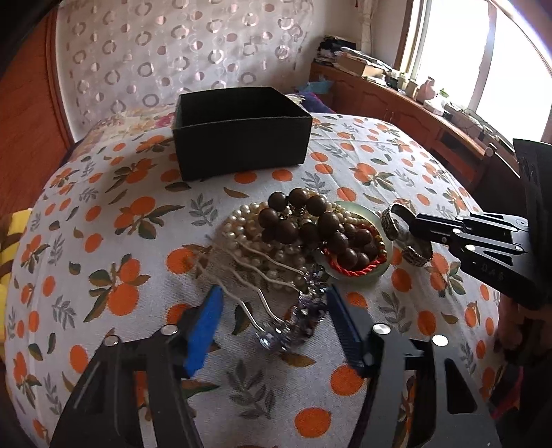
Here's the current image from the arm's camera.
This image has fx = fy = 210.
i need the depth for the surface at [229, 142]
A. 9.2 cm
B. 17.0 cm
B
Would you say the surface at [187, 332] lies more than 10 cm from where the camera is?
A. No
B. Yes
A
Is it more than 100 cm from the camera to the surface at [189, 90]?
A. Yes
B. No
A
Find the depth of the surface at [304, 58].
A. 549.2 cm
B. 158.7 cm
C. 85.3 cm
D. 295.2 cm
B
